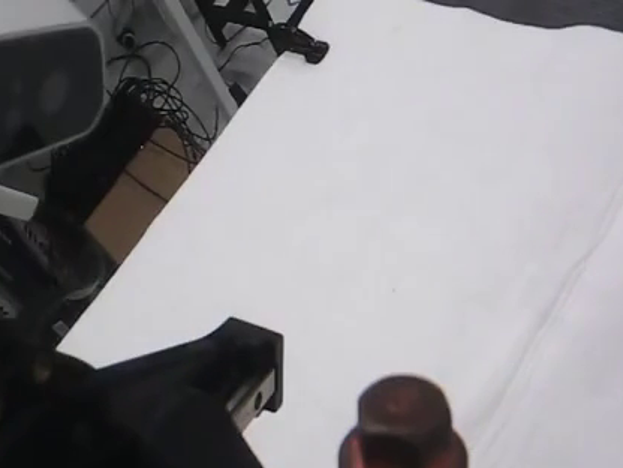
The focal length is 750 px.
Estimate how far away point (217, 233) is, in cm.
59.2
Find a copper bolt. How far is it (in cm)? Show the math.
Location: (402, 461)
Edge pixels: (343, 443), (463, 443)
Span in the image = 463 - 343 = 120 px
True span ≈ 1.6 cm
Depth = focal length × true span / span in the image = 750 × 1.6 / 120 = 10.0 cm
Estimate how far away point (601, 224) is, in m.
0.462
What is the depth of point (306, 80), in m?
0.647
